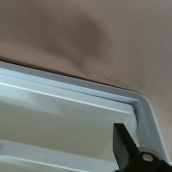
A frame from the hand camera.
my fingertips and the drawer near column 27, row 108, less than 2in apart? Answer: No
